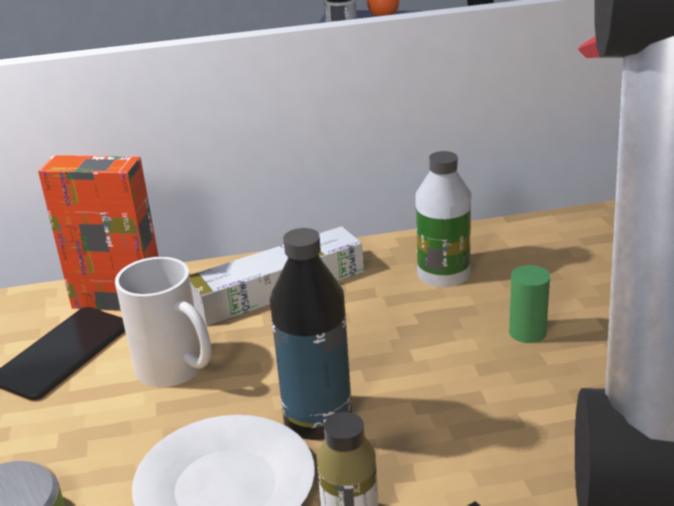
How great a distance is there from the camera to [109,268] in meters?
1.014

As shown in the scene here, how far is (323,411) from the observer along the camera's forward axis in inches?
32.65

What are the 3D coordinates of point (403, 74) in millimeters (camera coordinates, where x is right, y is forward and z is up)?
(85, 1203, 226)

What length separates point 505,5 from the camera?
1188 mm

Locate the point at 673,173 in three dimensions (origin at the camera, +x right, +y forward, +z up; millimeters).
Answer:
(196, 552, 46)

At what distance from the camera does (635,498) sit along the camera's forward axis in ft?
1.957

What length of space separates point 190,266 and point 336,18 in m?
1.316

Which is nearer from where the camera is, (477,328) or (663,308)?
(663,308)

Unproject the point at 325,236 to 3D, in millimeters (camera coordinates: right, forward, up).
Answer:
(-13, 1077, 19)

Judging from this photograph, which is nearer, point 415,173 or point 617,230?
point 617,230

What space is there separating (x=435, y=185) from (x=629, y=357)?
1.423ft

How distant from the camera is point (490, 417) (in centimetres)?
85.7

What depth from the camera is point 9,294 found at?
108.5 centimetres

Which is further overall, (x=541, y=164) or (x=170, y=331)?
(x=541, y=164)

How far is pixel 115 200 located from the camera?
38.10 inches

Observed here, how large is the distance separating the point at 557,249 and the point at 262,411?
41.8 cm

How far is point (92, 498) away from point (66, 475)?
0.137 ft

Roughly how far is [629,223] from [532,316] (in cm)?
36.3

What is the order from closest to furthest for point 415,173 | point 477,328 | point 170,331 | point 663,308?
point 663,308 < point 170,331 < point 477,328 < point 415,173

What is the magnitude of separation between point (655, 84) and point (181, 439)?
0.505 meters

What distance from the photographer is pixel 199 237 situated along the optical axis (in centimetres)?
126.5

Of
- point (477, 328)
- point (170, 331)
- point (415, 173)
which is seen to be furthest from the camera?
point (415, 173)

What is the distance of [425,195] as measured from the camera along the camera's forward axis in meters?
1.004
